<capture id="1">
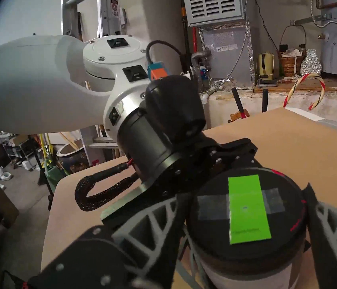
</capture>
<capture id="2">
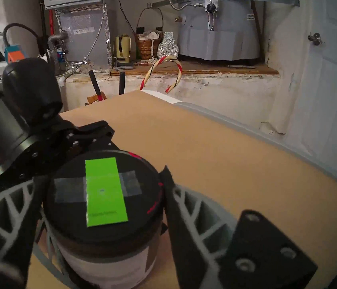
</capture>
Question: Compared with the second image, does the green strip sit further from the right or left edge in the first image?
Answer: Left

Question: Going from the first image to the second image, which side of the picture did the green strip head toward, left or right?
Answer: Left

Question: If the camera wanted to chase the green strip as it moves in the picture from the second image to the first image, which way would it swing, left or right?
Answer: Right

